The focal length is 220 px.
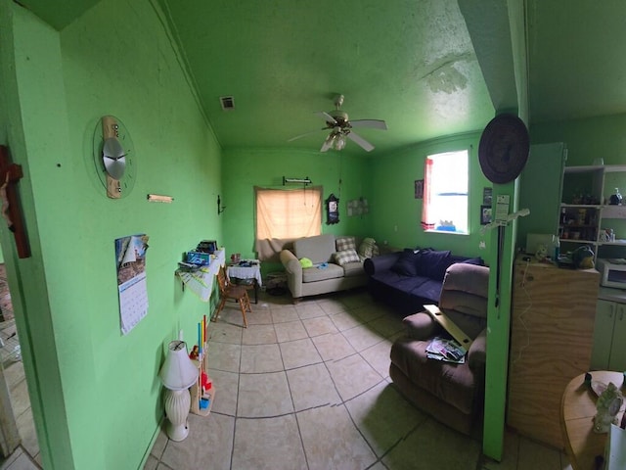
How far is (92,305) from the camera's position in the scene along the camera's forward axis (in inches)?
33.7

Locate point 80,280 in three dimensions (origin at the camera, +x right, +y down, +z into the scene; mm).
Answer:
(-792, 155, 750)

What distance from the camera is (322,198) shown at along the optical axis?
4.47m

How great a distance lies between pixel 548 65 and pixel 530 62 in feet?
0.47

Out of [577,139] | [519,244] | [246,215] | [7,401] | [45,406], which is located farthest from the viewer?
[246,215]

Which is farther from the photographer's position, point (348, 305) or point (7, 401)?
point (348, 305)

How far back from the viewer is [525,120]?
186 centimetres

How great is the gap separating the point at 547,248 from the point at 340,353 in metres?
1.93

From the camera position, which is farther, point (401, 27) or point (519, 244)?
point (519, 244)

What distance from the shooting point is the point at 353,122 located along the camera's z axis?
215cm

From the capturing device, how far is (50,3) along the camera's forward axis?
0.59 m

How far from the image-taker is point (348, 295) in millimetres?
3840

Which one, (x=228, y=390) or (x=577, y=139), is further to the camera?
(x=577, y=139)

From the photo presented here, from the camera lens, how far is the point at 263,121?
2.79m

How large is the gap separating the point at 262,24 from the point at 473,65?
1.57 meters

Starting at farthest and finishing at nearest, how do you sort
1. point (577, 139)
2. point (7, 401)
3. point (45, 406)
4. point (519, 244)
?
point (577, 139) > point (519, 244) > point (7, 401) > point (45, 406)

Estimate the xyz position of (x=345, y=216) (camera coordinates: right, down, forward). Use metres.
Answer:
(0.71, -0.39, 4.74)

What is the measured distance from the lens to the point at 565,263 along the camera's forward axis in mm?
1369

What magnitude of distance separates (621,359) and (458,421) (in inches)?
70.1

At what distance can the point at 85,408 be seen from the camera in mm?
778

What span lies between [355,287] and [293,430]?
2.62m

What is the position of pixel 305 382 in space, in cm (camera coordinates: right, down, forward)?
(-6, 128, 191)

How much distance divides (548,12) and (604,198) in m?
2.15
